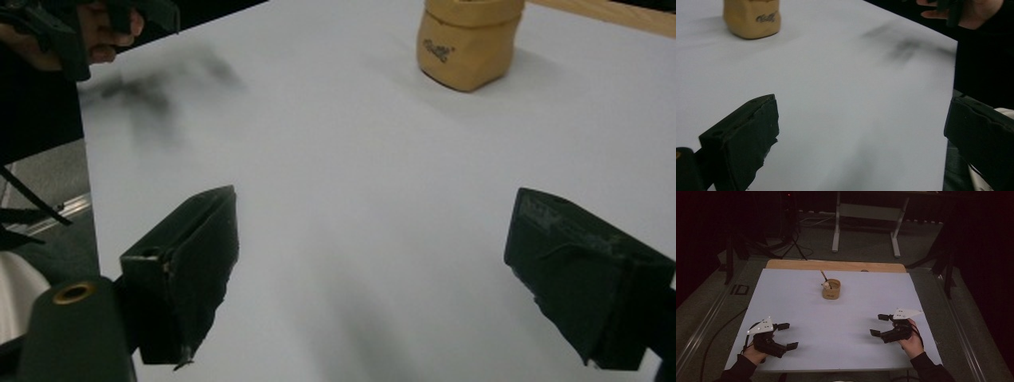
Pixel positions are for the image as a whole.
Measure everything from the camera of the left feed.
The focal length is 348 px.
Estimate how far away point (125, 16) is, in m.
0.331
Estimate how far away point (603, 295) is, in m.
0.065
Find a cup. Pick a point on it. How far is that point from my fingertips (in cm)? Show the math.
Where the fingertips would meet: at (364, 210), depth ≈ 11.2 cm
Cup: at (469, 38), depth ≈ 26.9 cm
Forward = object depth - fingertip depth = 26.9 - 11.2 = 15.7 cm
Right of the fingertips ≈ 9.4 cm
Down from the fingertips ≈ -12.5 cm
Total distance = √(forward² + right² + down²) = √(15.7² + 9.4² + (-12.5)²) = 22.2 cm
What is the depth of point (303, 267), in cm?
21.0
